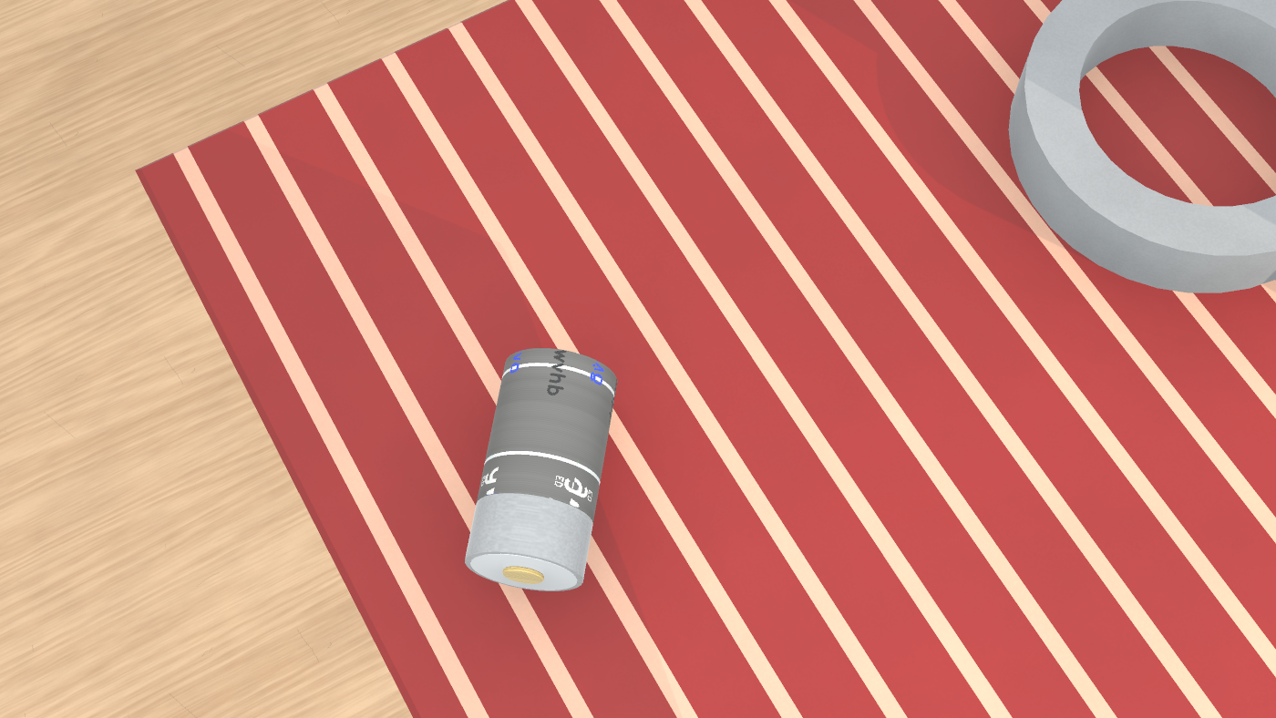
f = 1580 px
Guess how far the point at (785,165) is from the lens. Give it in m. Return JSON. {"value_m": 0.506}
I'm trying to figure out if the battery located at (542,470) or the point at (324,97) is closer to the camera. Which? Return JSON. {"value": "battery located at (542,470)"}
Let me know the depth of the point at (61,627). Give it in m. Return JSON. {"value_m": 1.165}
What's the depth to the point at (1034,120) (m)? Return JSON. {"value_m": 0.484}
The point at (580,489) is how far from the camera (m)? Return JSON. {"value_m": 0.431}
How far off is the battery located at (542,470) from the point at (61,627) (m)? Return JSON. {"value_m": 0.856}
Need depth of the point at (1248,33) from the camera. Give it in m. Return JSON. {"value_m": 0.507}
